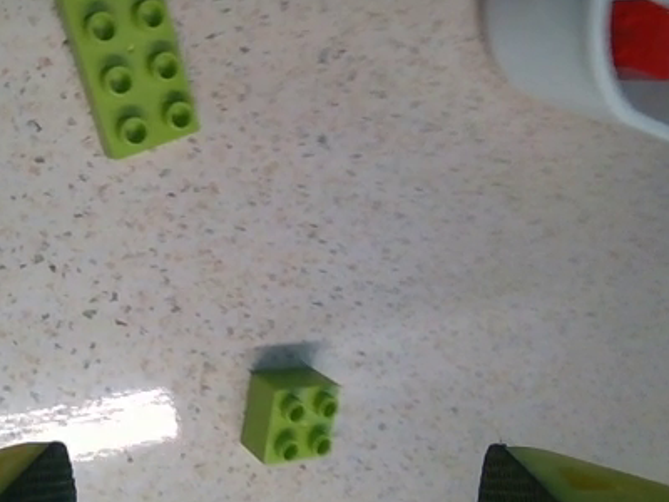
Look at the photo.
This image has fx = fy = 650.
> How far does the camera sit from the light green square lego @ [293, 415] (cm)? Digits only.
25
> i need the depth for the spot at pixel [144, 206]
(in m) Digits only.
0.22
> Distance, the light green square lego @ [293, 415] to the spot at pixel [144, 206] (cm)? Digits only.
10
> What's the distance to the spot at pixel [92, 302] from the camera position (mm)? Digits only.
215
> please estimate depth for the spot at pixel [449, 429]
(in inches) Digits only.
14
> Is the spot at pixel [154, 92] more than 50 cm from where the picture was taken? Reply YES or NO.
NO
